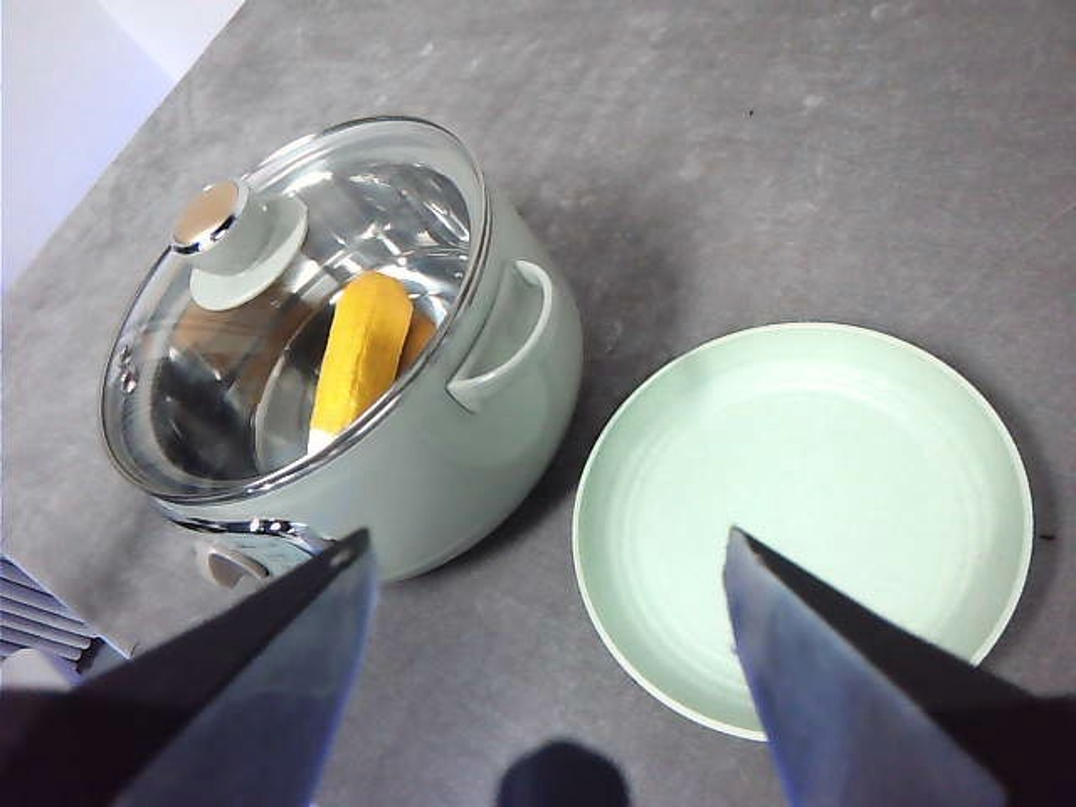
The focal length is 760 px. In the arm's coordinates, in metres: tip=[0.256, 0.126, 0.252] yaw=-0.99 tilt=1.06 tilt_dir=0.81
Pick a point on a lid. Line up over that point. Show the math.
Lid: pixel (254, 337)
Spot straight below the gripper: (758, 796)
Offset right in the image ≈ -0.261 m
Offset up in the image ≈ 0.261 m
Image right, in the arm's axes = (cos(yaw), sin(yaw)) = (cos(-0.99), sin(-0.99)) = (0.549, -0.836)
Image up, in the arm's axes = (-sin(yaw), cos(yaw)) = (0.836, 0.549)
Move = offset right · image right + offset up · image up = -0.261 · (0.549, -0.836) + 0.261 · (0.836, 0.549) = (0.075, 0.361) m
New position = tip + move = (0.256, 0.126) + (0.075, 0.361) = (0.331, 0.487) m
Distance to move = √(0.075² + 0.361²) = 0.369 m
Lined up to begin with (within 0.02 m)? 0.369 ≥ 0.02, so no
